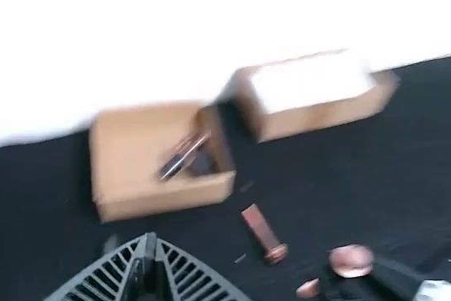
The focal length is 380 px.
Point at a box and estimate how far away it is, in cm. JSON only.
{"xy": [132, 140], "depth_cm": 53.0}
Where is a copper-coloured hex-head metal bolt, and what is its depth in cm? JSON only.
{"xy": [276, 250], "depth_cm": 42.4}
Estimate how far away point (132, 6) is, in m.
0.44
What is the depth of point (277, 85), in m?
0.55
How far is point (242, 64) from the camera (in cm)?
56.1
